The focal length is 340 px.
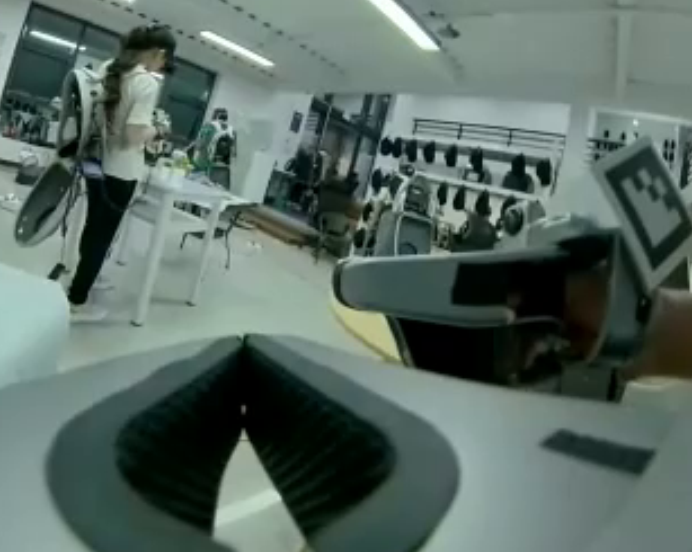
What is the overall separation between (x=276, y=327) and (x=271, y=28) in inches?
149.41

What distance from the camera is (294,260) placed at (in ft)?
13.804

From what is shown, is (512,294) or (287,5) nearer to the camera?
(512,294)

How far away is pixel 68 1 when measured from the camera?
240.8 centimetres

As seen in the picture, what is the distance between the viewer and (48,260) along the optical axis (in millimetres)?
1698

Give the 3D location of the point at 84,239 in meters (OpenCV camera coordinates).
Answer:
(-1.186, -0.103, 1.275)

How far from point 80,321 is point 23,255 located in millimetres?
836

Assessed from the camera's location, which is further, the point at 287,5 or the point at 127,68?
the point at 287,5

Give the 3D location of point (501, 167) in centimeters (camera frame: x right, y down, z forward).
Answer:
(169.3, -104.9, 356.3)

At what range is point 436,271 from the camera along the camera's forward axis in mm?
157

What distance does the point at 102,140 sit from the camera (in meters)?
1.118

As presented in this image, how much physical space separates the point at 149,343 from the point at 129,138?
1031mm

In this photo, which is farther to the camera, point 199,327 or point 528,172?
point 528,172

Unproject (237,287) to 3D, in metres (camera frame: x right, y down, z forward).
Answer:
(-0.858, 0.115, 2.720)

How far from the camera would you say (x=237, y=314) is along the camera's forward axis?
2.286 m

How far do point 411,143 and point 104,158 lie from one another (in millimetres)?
3456

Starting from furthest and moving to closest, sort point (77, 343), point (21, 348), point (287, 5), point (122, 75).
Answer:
point (287, 5) → point (77, 343) → point (122, 75) → point (21, 348)

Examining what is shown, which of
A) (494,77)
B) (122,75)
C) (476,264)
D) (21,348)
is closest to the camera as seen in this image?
(476,264)

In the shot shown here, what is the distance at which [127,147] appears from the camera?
1152mm

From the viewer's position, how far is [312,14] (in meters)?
3.087

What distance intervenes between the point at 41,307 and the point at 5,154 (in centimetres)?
486.1

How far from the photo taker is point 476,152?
138.17 inches

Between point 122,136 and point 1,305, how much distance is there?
3.386 feet
